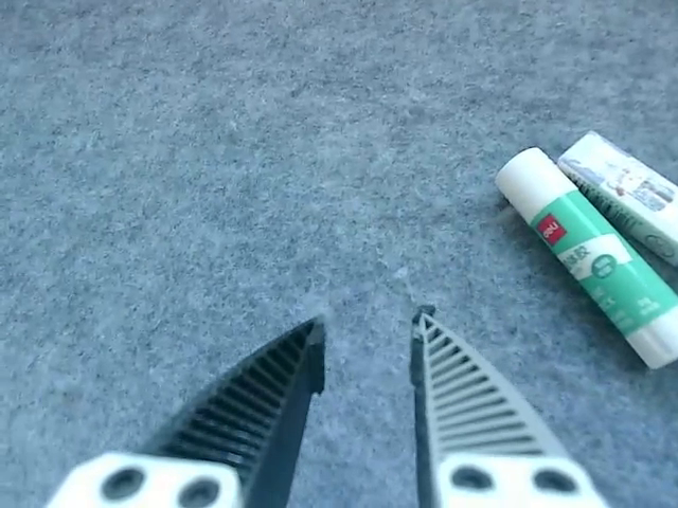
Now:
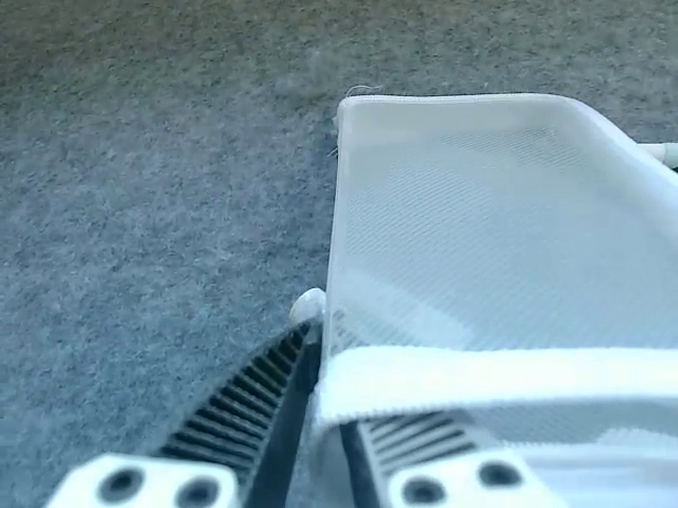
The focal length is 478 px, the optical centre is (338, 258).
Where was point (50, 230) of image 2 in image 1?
[214, 41]
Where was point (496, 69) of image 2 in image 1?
out of view
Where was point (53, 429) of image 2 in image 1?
[214, 244]
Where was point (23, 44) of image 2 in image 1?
out of view
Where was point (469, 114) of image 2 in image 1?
out of view
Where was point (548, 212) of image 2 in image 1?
out of view
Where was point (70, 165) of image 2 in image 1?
out of view
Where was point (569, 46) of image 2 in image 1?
out of view
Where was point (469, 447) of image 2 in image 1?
on the gripper
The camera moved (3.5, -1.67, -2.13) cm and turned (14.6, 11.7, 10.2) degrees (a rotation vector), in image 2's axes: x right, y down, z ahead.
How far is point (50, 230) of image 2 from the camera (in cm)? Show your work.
In image 1: (214, 41)
Lens distortion: small
Corrected for the turn = (214, 41) rotated by (-14.6, -11.7, -10.2) degrees = (89, 197)
Disparity in x = 89 - 50 = 39 px
Pixels from centre = 89 - 338 = -249 px
Depth = (focal length * move right - pixels from centre * move ahead) / disparity = (478 * 3.5 - (-249) * (-2.13)) / 39 = (1673 - 530.37) / 39 = 1142.63 / 39 = 29.3 cm
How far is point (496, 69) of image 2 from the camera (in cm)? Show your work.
In image 1: out of view, so can't triangulate
Estimated depth ~ 31.7 cm
